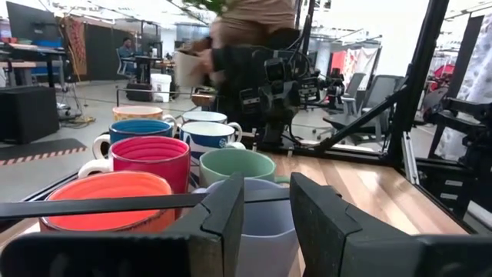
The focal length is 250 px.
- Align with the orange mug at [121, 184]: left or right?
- Left
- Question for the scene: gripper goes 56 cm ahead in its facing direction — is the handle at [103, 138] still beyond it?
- Nope
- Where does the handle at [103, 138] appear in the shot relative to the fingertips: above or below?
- Above
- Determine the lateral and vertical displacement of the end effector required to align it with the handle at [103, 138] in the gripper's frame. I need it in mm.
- Left by 226 mm and down by 67 mm
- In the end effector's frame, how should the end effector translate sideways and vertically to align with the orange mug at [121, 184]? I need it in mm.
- Left by 119 mm and down by 53 mm
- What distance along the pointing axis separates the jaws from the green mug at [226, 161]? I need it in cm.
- About 20.0 cm
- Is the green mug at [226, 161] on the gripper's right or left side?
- Left
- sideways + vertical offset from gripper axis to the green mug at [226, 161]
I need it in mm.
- Left by 39 mm and down by 81 mm
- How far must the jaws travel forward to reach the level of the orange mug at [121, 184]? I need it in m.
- About 0.091 m
